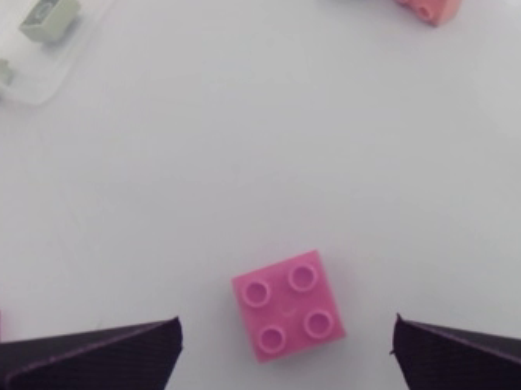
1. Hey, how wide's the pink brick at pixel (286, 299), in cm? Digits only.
3
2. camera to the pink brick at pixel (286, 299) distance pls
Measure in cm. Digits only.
12
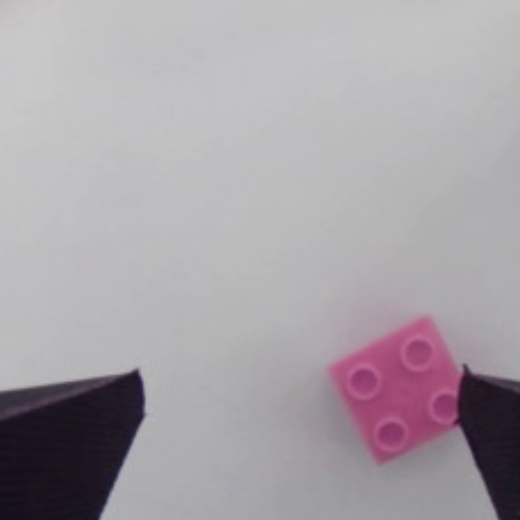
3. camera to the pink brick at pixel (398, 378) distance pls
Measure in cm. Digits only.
14
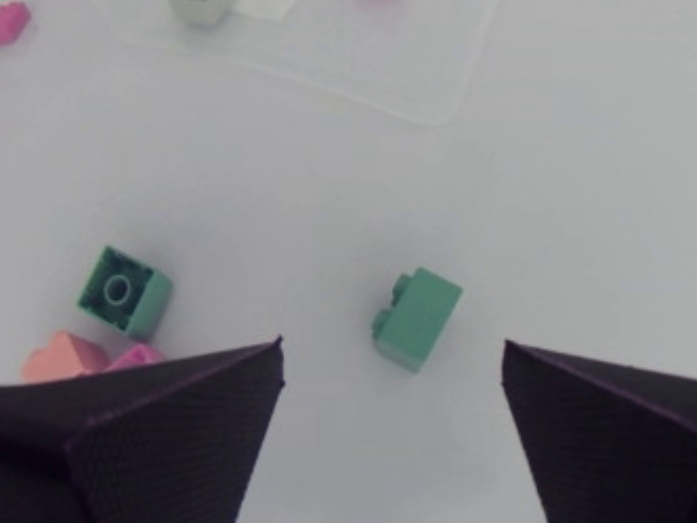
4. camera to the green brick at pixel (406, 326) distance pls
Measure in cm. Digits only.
17
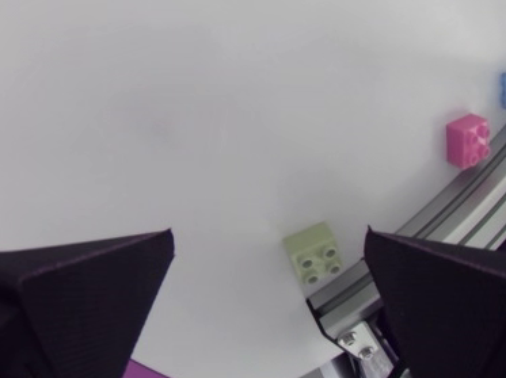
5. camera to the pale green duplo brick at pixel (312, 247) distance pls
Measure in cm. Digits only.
18
